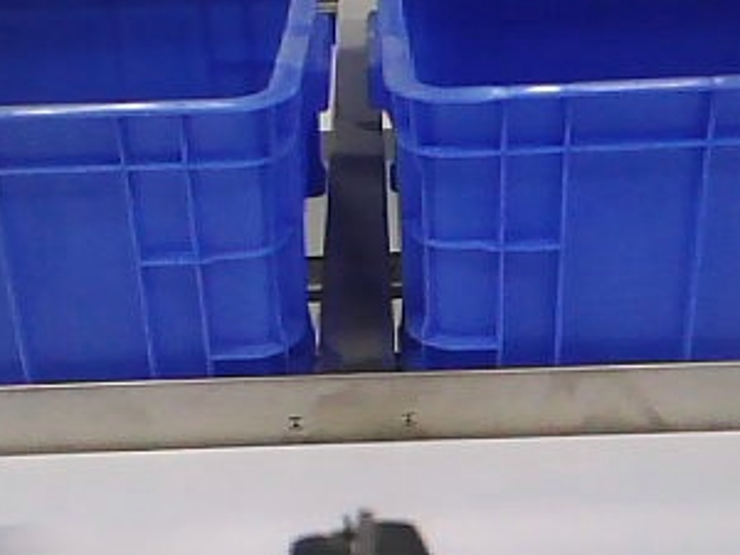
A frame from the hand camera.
How far back from the lens is the spot at pixel column 48, row 28? Answer in millimeters.
Somewhere near 827mm.
How far is the spot at pixel column 738, row 467 from me, looking through this camera? Answer in millimeters.
565mm.
For my depth test, please say which of the spot at pixel column 188, row 18 and the spot at pixel column 139, row 309 is the farther object.
The spot at pixel column 188, row 18 lies farther out.
is the spot at pixel column 709, row 534 further away than 700mm from cam
no
Give me the range from the camera to the spot at pixel column 487, row 501. Answer in millimeters.
Its depth is about 543mm.
Camera-to-spot at pixel column 289, row 213 range? Answer in millimeters.
Around 582mm.
The spot at pixel column 48, row 28 to the spot at pixel column 188, row 18, how far? Answer in millimeters.
They're about 97mm apart.
